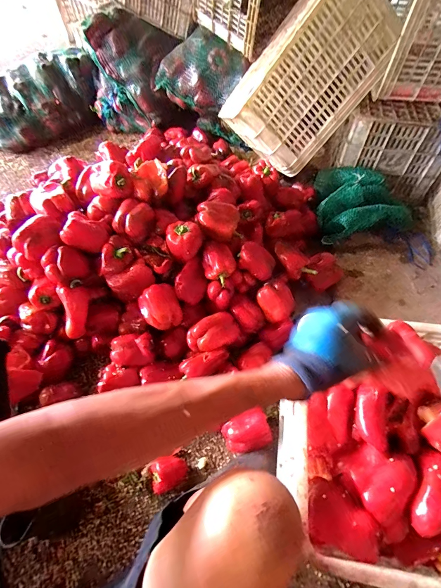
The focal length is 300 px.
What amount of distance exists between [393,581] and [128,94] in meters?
1.60

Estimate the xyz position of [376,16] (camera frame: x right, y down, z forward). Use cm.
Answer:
(43.6, -77.4, 83.6)

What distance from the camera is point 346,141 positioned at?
1.01m

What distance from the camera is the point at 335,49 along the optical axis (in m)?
0.85

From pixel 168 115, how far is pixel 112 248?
0.88 meters

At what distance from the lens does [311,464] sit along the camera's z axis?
444mm

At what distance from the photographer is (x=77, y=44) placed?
138.4 cm

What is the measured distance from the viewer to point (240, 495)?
25.4 cm

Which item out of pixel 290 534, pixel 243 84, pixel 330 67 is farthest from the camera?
pixel 243 84

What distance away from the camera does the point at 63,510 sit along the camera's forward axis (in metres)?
0.67

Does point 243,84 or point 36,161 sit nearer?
point 243,84

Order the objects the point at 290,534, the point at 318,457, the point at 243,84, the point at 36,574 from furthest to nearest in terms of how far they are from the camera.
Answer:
the point at 243,84 > the point at 36,574 > the point at 318,457 > the point at 290,534

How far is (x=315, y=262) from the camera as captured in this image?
2.944 feet

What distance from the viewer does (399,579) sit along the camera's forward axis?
347 millimetres

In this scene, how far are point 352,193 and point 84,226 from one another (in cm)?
81.7

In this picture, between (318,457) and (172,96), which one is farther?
(172,96)

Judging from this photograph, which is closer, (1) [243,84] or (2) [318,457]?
(2) [318,457]

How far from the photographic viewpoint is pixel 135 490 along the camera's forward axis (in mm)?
695

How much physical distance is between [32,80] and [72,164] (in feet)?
2.56

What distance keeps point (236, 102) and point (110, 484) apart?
47.54 inches

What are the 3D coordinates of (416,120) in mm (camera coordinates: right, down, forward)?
(588, -520, 900)

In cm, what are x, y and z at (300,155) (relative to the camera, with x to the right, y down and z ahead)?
(26.4, -45.6, 98.5)

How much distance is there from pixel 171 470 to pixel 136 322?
1.200ft
